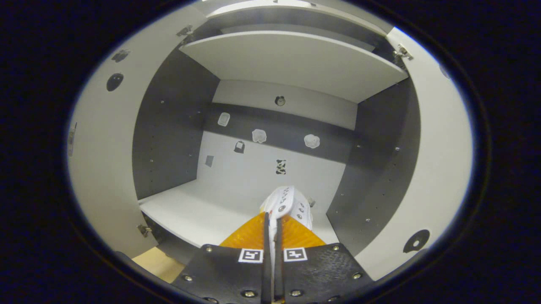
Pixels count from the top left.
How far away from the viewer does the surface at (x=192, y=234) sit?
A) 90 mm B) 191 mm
B) 191 mm
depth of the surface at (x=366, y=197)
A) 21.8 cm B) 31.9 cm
A) 21.8 cm
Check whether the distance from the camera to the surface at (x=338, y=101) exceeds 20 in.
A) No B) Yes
A) No
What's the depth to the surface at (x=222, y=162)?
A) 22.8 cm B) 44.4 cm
B) 44.4 cm
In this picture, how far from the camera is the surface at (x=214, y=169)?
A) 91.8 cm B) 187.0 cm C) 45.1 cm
C) 45.1 cm
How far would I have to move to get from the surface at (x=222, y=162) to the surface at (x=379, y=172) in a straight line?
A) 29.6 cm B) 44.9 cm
B) 44.9 cm
